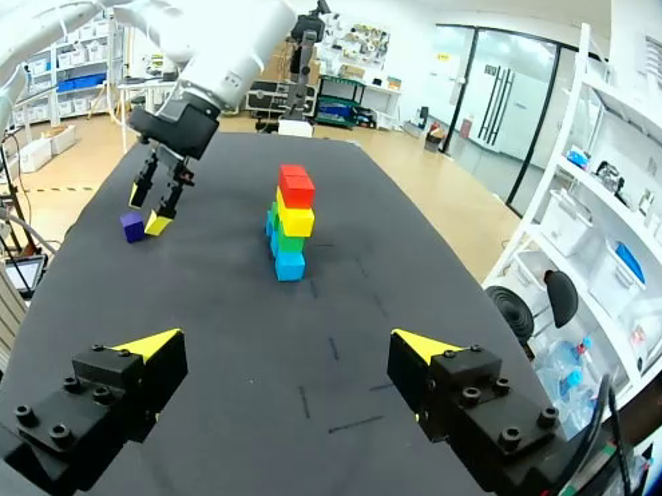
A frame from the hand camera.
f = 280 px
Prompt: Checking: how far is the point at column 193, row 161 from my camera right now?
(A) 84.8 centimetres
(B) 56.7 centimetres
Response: (B) 56.7 centimetres

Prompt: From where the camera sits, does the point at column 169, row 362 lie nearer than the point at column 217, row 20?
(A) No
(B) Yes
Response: (B) Yes

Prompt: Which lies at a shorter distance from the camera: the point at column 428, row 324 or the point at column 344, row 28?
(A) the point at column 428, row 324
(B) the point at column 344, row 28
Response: (A) the point at column 428, row 324

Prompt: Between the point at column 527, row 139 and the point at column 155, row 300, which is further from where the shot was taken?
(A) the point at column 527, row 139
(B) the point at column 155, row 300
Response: (A) the point at column 527, row 139

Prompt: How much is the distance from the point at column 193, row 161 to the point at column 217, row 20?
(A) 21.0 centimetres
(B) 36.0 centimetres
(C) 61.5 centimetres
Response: (B) 36.0 centimetres

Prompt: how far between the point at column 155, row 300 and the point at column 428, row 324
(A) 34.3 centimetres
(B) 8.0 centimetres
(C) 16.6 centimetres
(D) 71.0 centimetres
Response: (A) 34.3 centimetres

